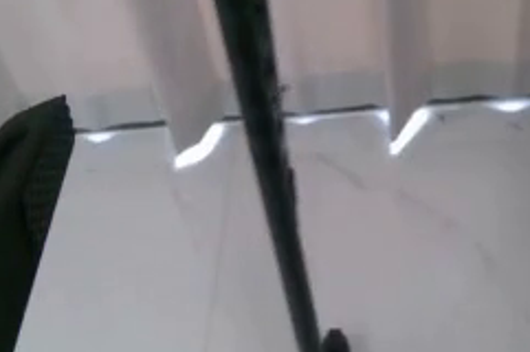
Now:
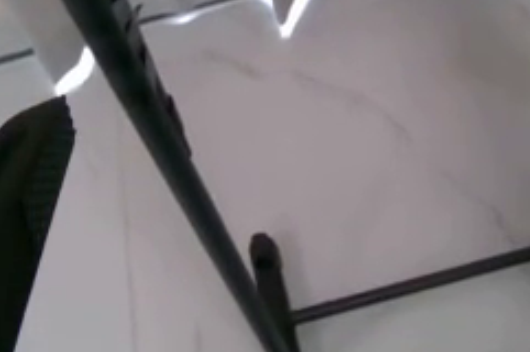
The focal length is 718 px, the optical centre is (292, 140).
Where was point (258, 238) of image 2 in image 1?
[333, 334]
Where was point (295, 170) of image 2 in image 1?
[381, 279]
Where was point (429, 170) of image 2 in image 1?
[512, 306]
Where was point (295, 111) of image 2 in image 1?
[391, 224]
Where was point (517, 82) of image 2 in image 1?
out of view
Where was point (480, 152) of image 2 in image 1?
out of view
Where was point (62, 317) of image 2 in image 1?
out of view
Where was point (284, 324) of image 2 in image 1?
out of view
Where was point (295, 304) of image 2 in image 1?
out of view
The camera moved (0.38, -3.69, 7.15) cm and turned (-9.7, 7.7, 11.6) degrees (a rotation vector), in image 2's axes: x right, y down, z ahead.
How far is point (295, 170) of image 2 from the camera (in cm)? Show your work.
Same point in image 1: (381, 279)
Lens distortion: small
With the camera's turn undone = (381, 279) rotated by (9.7, -7.7, -11.6) degrees = (297, 145)
Parallax in y = 145 - 170 = -25 px
Pixels from centre = 145 - 140 = 5 px
Depth = (focal length * move down - pixels from centre * move ahead) / parallax = (718 * (-3.69) - 5 * 7.15) / (-25) = (-2649.42 - 35.75) / (-25) = -2685.17 / (-25) = 107.4 cm
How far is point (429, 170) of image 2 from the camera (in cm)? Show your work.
Same point in image 1: (512, 306)
Lens distortion: small
With the camera's turn undone = (512, 306) rotated by (9.7, -7.7, -11.6) degrees = (422, 144)
Parallax in y = 144 - 170 = -26 px
Pixels from centre = 144 - 140 = 4 px
Depth = (focal length * move down - pixels from centre * move ahead) / parallax = (718 * (-3.69) - 4 * 7.15) / (-26) = (-2649.42 - 28.6) / (-26) = -2678.02 / (-26) = 103.0 cm
